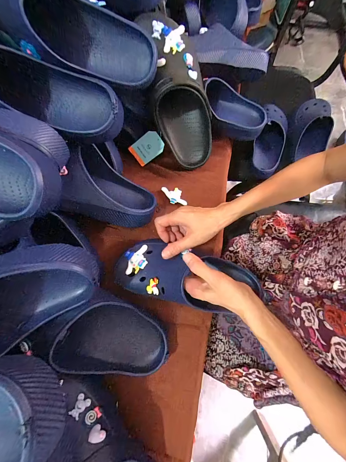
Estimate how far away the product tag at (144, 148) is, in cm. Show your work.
Endpoints: (134, 157), (160, 137)
Actual size ≈ 7.4 cm
Size in the image = √((160 − 134)² + (157 − 137)²) = 33 px
Focal length ≈ 210 px
Depth = focal length × actual size ÷ size in the image = 210 × 7.4 ÷ 33 = 47.1 cm
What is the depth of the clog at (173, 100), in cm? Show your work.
Endpoints: (154, 12), (194, 169)
Actual size ≈ 30.5 cm
Size in the image = √((194 − 154)² + (169 − 12)²) = 162 px
Depth = focal length × actual size ÷ size in the image = 210 × 30.5 ÷ 162 = 39.5 cm
